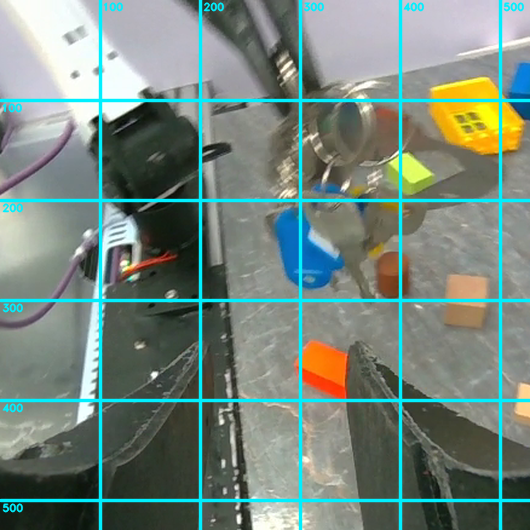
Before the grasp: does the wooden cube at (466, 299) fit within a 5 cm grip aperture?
yes
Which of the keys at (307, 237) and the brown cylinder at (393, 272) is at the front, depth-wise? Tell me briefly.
That would be the keys.
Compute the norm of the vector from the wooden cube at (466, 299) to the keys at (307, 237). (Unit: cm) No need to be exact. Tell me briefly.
Looks like 27 cm.
